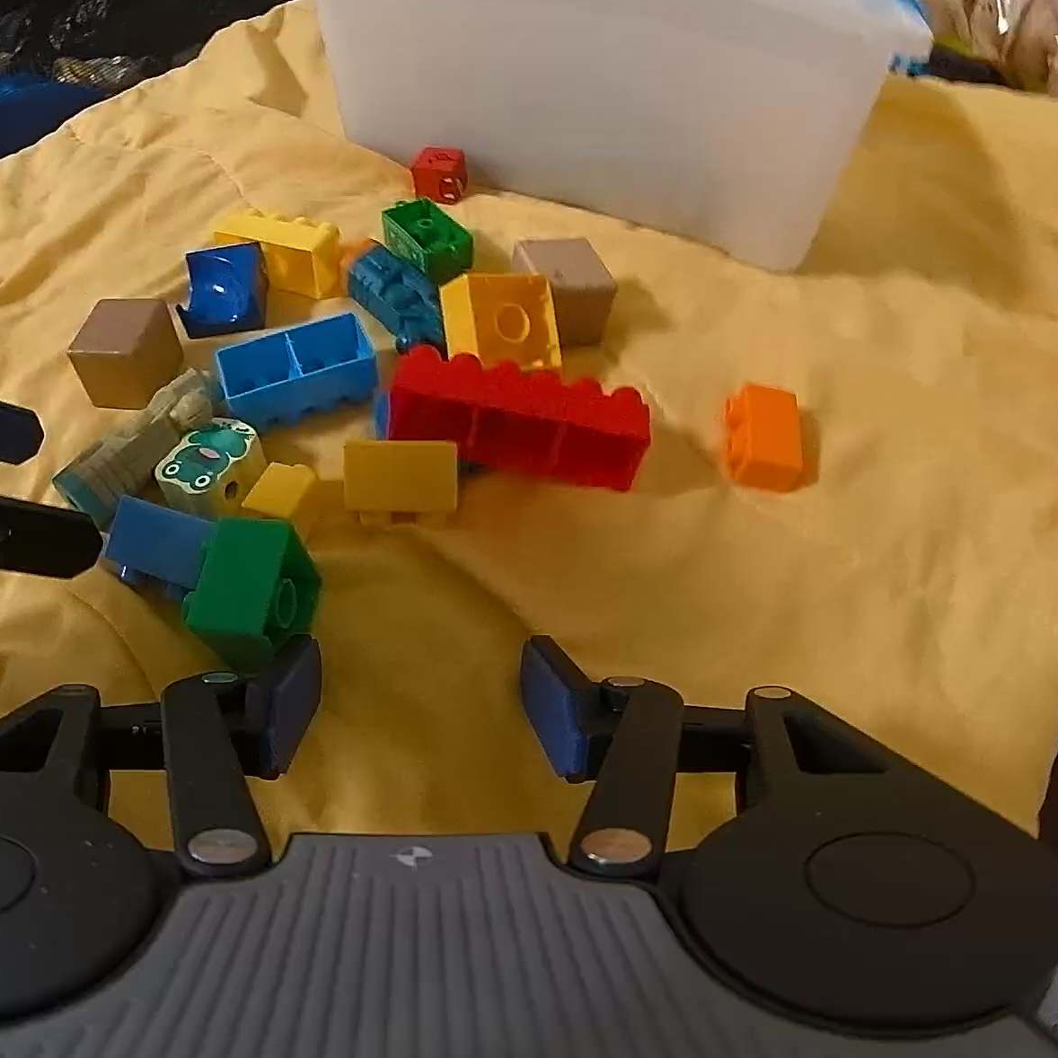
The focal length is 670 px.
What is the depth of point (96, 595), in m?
0.180
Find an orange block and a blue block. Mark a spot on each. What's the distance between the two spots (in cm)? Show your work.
Orange block: at (763, 419), depth ≈ 19.6 cm
Blue block: at (289, 374), depth ≈ 21.3 cm
Offset in the image plane ≈ 15.3 cm
Depth offset = 21.3 - 19.6 = 1.7 cm
Total distance = √(offset in the image plane² + depth offset²) = √(15.3² + 1.7²) = 15.4 cm
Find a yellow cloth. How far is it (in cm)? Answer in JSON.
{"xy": [913, 589], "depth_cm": 17.3}
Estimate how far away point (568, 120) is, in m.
0.249
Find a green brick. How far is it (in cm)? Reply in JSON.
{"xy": [254, 597], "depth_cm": 15.2}
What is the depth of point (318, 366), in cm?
21.6
